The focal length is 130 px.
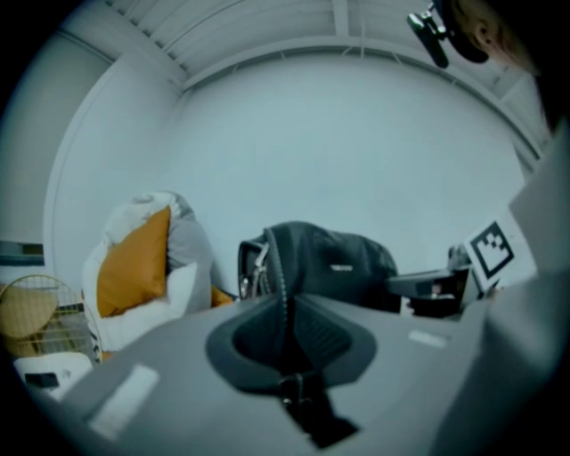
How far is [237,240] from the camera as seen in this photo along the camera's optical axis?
691 mm

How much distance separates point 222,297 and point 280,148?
819 millimetres

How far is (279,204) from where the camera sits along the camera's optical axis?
65.2 cm

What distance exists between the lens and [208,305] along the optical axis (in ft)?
1.474

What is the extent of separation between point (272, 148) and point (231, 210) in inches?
16.86

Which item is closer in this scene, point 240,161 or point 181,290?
point 181,290

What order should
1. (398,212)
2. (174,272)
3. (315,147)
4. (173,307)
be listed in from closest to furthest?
(173,307), (174,272), (398,212), (315,147)

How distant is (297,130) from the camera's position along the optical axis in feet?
2.212

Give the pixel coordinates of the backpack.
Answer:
(334, 264)

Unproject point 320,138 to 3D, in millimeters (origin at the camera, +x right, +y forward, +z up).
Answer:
(179, 636, 487)

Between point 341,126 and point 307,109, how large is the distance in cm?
25.2

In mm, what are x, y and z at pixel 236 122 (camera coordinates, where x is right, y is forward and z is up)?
(-370, 798, 777)

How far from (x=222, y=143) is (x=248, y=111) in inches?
12.48

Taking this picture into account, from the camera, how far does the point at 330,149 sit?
616mm

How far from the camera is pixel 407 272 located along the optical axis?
1.558ft

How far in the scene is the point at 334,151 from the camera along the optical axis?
61.0 cm

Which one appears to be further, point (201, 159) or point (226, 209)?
point (201, 159)

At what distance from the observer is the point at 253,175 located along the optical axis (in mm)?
706
